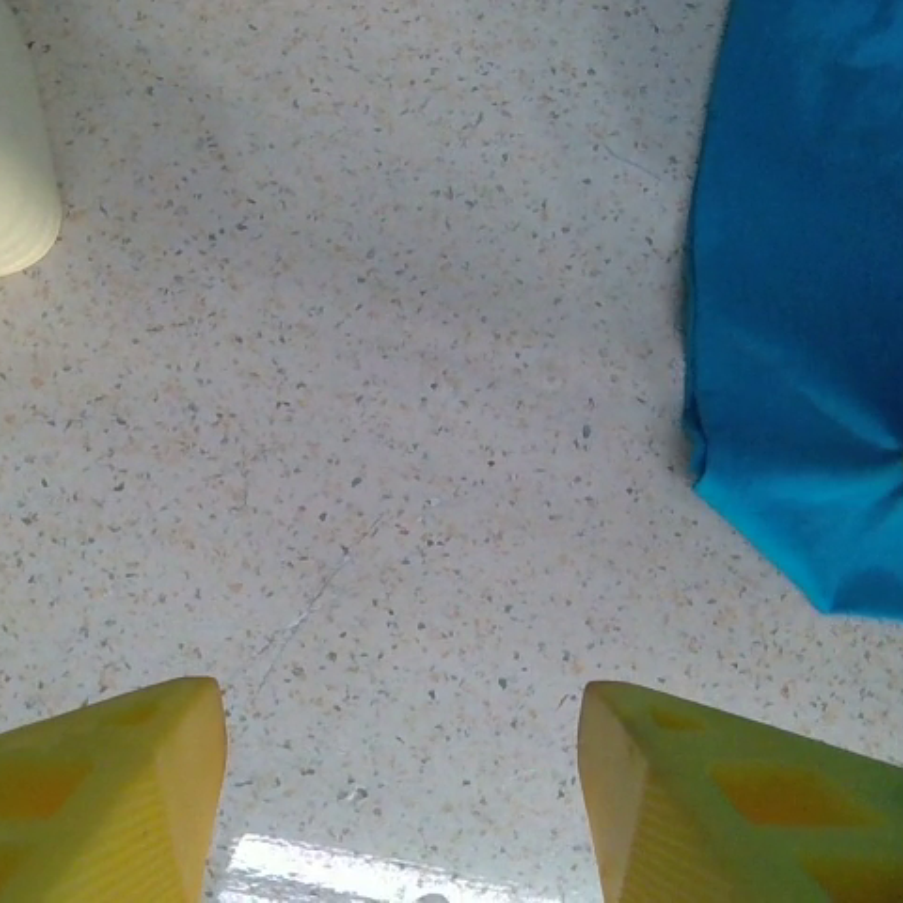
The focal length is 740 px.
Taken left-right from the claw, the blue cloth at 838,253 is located 18.5 cm to the right.
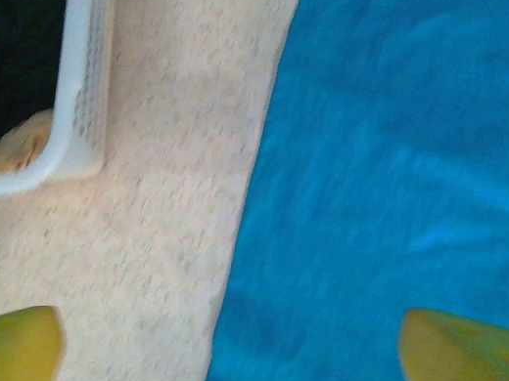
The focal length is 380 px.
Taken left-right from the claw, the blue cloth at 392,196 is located 11.2 cm to the right.
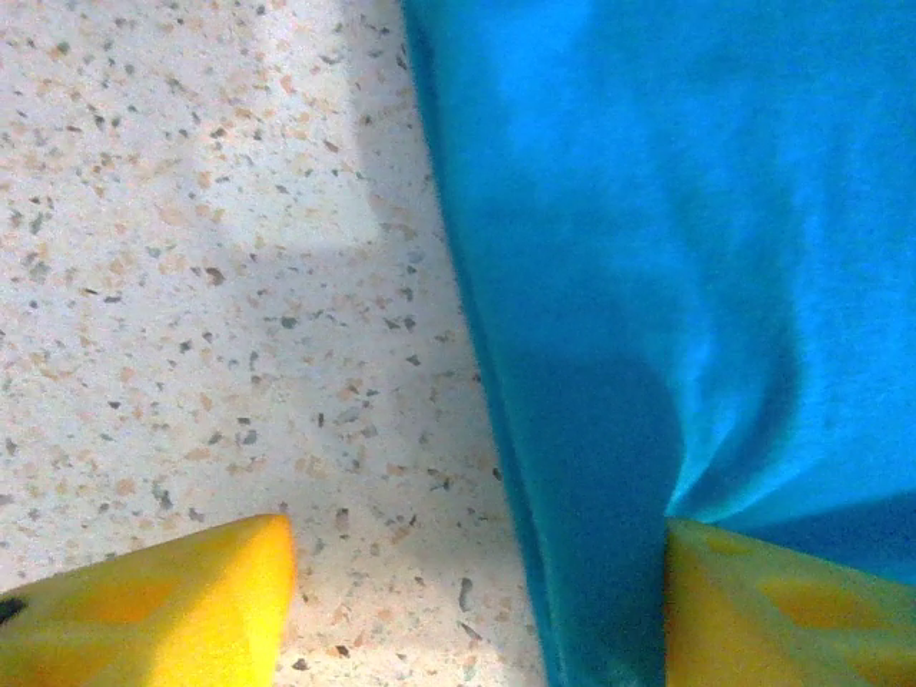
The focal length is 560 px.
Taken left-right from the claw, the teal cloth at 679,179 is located 4.4 cm to the right.
